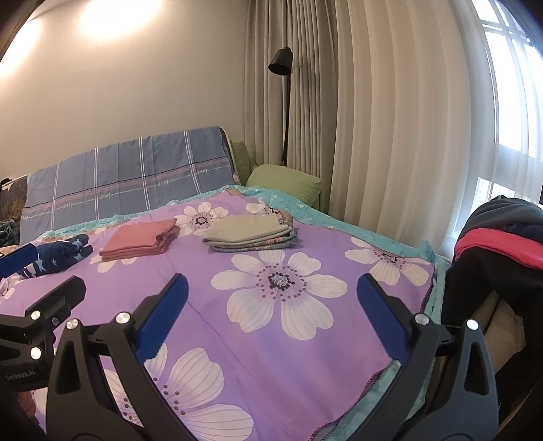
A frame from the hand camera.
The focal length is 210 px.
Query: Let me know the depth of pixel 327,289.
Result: Close to 36.5 centimeters.
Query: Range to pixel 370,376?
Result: The camera is 19.2 centimeters from pixel 370,376.
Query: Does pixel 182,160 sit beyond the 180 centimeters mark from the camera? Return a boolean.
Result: False
